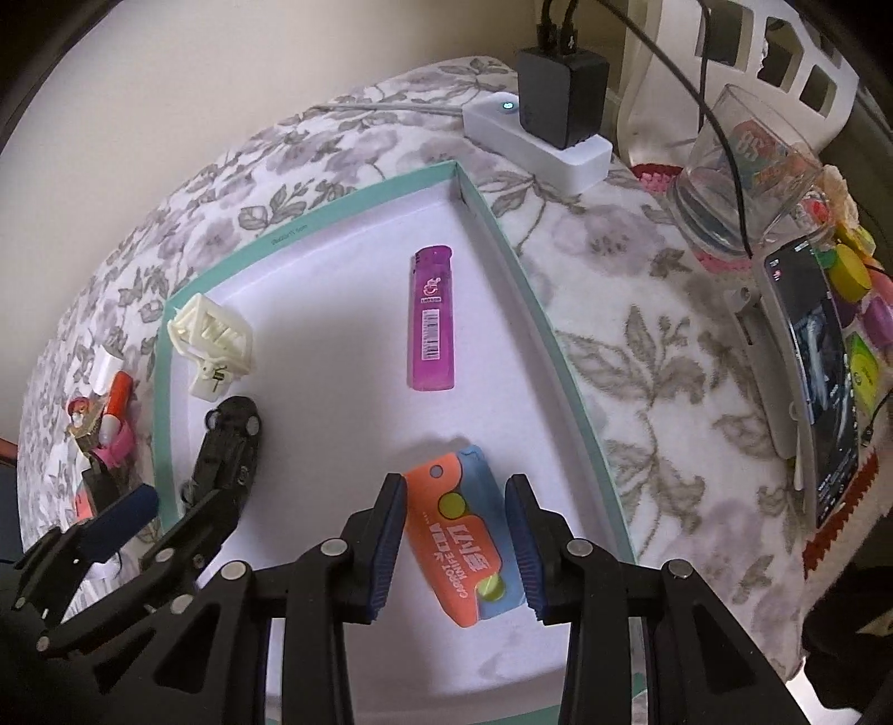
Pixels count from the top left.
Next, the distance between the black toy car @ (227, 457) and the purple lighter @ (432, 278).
139 millimetres.

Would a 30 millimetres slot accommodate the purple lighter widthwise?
Yes.

